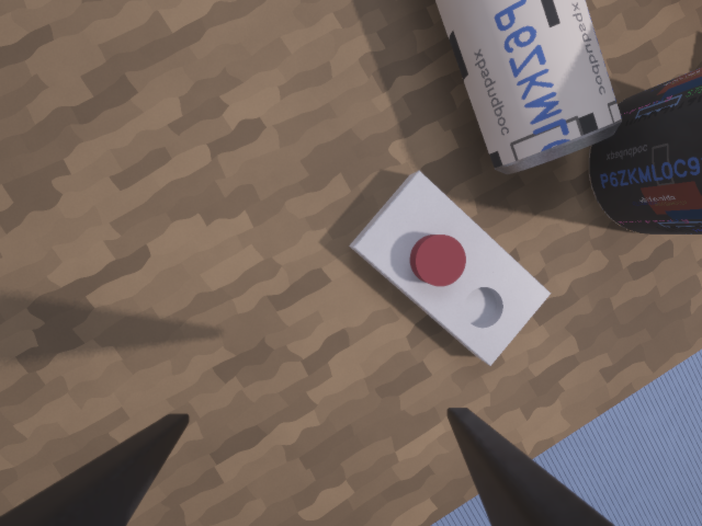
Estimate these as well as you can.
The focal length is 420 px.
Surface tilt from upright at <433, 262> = 90 degrees
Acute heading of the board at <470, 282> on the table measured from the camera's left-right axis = 41 degrees
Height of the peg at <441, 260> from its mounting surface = 1.0 centimetres
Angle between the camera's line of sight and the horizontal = 81 degrees
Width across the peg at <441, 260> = 2.3 centimetres
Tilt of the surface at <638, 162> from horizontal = 90 degrees
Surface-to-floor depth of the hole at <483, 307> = 0.7 centimetres
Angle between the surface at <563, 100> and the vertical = 74 degrees
